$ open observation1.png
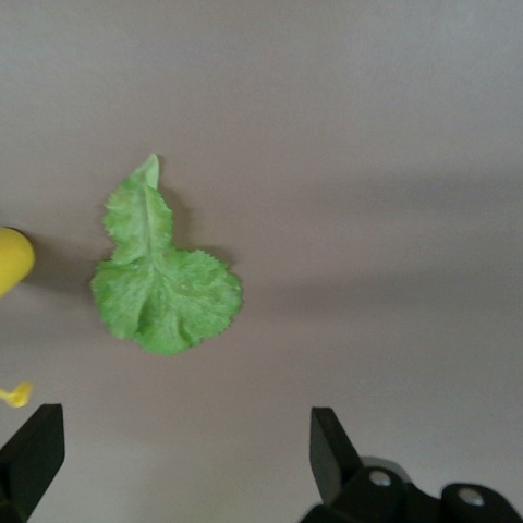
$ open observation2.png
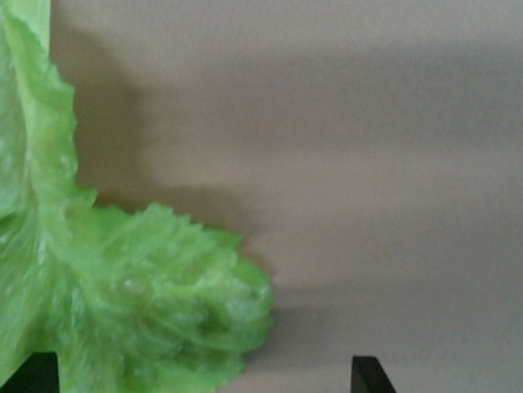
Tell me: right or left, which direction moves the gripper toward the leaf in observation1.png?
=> left
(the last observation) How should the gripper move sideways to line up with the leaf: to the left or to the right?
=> left
